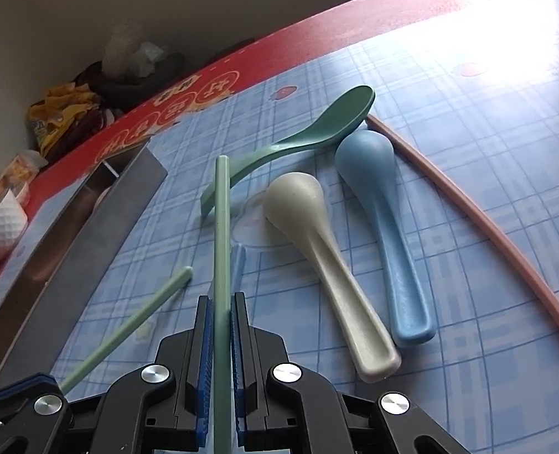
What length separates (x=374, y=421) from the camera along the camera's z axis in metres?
0.068

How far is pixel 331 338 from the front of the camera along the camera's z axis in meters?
0.139

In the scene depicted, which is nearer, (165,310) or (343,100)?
(165,310)

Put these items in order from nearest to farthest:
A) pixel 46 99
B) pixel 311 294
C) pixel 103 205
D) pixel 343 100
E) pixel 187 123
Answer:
pixel 311 294 → pixel 343 100 → pixel 103 205 → pixel 187 123 → pixel 46 99

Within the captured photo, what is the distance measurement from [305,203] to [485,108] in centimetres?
13.5

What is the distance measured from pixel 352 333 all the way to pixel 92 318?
19.7 centimetres

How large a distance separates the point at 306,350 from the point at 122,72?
3.872 ft

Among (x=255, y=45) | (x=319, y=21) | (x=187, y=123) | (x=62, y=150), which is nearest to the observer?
(x=187, y=123)

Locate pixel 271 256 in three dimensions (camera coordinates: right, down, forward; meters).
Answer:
(-0.004, 0.016, 0.187)

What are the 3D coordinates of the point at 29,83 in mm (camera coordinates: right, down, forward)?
(-895, -541, 928)

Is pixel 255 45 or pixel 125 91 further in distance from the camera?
pixel 125 91

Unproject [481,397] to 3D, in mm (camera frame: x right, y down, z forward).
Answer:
(74, 58, 94)

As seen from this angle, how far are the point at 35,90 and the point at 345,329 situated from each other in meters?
1.340

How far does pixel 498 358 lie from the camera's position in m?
0.100

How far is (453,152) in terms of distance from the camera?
173 mm

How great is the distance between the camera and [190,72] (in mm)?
1191

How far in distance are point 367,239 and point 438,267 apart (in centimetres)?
4.0

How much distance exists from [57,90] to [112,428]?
120.5cm

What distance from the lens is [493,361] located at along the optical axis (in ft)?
0.330

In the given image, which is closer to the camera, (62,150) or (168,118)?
(168,118)

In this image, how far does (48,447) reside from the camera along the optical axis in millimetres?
45

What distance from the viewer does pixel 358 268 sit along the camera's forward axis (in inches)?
6.17

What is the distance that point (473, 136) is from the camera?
172 millimetres
